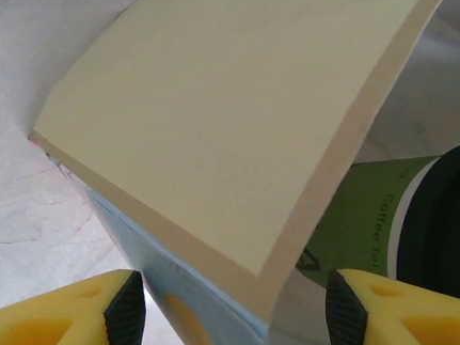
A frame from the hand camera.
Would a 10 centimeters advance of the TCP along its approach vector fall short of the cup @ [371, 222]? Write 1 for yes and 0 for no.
0
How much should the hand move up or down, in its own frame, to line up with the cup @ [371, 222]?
The gripper should go 3.1 centimeters down.
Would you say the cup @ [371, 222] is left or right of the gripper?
From what I can see, right.
